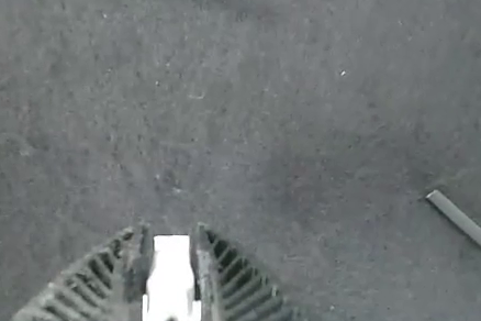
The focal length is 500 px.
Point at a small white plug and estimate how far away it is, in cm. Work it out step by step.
Pixel: (169, 286)
Endpoints: (145, 292), (197, 292)
Apparent size = 197 − 145 = 52 px
True size ≈ 1.2 cm
Distance from the camera = focal length × true size / apparent size = 500 × 1.2 / 52 = 11.5 cm
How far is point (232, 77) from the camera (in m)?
0.18
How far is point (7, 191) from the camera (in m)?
0.19
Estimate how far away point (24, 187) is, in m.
0.18
